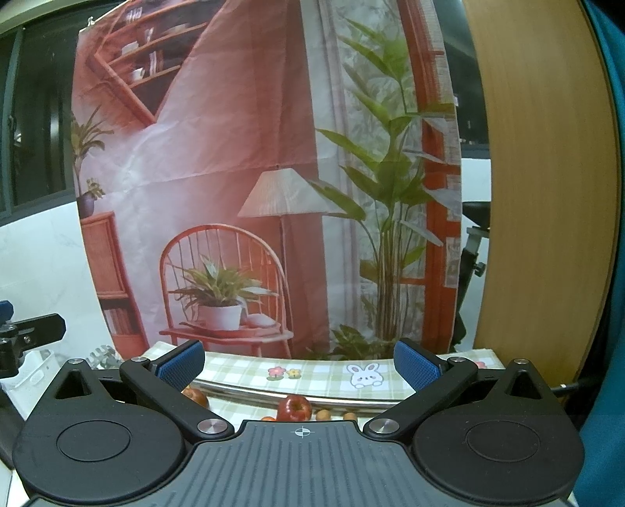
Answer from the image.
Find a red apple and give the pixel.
[295, 408]

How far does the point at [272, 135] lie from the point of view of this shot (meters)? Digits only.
0.708

